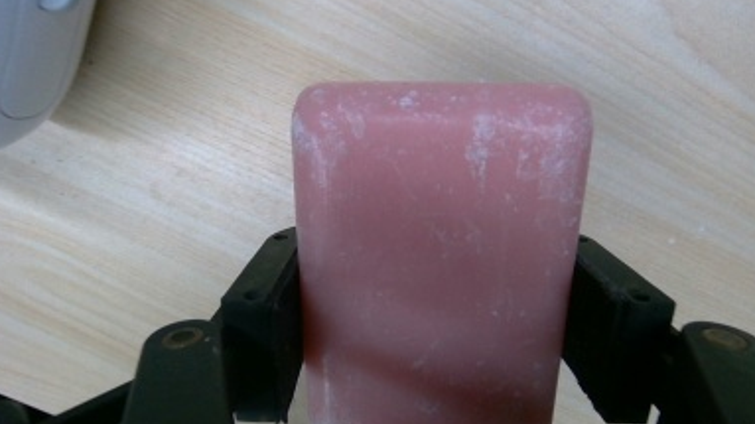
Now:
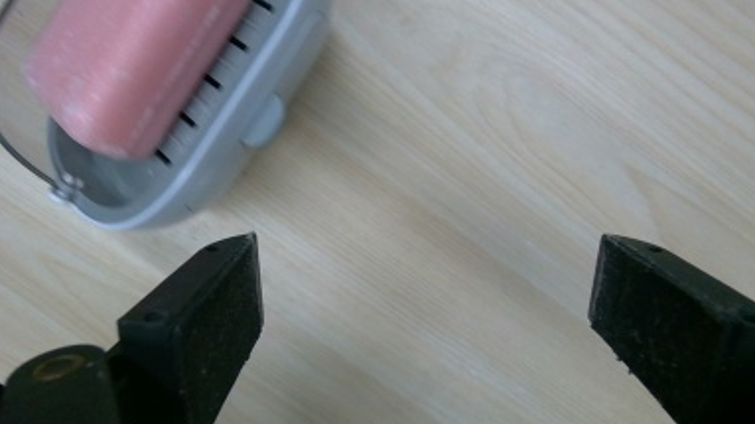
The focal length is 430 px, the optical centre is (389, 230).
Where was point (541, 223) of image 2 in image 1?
[494, 48]
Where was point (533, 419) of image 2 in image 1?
hidden
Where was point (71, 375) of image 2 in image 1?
on the gripper
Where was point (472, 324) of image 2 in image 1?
hidden
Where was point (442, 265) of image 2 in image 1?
hidden
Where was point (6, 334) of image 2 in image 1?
out of view
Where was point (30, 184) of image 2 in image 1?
out of view
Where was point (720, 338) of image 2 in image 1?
on the gripper
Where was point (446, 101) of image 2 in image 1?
out of view
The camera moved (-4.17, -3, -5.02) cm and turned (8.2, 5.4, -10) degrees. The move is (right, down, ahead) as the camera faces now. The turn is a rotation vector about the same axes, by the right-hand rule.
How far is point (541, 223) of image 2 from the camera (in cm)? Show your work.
In image 1: (494, 48)
Lens distortion: small
Without the rotation = (494, 48) rotated by (-8.2, -5.4, 10) degrees = (471, 135)
Disparity in y = 135 - 223 = -88 px
Pixels from centre = 135 - 230 = -95 px
Depth = (focal length * move down - pixels from centre * move ahead) / disparity = (430 * (-3) - (-95) * (-5.02)) / (-88) = (-1290 - 476.9) / (-88) = -1766.9 / (-88) = 20.1 cm
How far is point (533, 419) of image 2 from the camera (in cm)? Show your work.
In image 1: hidden, so can't triangulate
Depth: about 21.1 cm
